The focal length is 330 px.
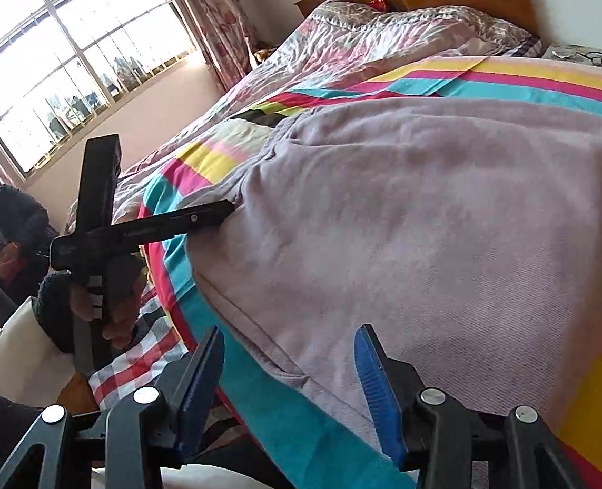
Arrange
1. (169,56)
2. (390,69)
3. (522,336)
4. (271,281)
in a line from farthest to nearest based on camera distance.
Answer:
(169,56) > (390,69) > (271,281) > (522,336)

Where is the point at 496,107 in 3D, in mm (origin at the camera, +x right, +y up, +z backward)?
(158, 111, -210)

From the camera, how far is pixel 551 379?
0.281ft

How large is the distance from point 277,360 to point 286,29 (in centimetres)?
258.7

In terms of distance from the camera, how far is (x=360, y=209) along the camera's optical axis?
0.19 metres

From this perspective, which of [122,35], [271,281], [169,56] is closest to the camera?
[271,281]

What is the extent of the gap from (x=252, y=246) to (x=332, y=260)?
6.4cm

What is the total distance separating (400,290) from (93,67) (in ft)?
8.13

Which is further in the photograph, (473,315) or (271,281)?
(271,281)

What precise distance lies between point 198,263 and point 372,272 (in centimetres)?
13.4

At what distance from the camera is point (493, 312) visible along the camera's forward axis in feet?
0.37

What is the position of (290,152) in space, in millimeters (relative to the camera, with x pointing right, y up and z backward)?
(-8, 77, -266)

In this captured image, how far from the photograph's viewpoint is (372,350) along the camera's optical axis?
97mm

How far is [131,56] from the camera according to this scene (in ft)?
5.99

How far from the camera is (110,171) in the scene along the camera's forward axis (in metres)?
0.23

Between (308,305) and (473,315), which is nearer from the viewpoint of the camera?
(473,315)

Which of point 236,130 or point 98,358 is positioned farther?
point 236,130

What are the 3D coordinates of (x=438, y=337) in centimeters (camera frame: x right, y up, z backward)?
(5.6, -3.7, -12.0)

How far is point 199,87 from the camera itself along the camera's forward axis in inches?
81.68

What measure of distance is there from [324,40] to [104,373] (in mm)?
1718

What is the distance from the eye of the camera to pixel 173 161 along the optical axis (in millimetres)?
624

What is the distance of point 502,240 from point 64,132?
2.50 m

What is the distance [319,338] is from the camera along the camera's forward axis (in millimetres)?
149
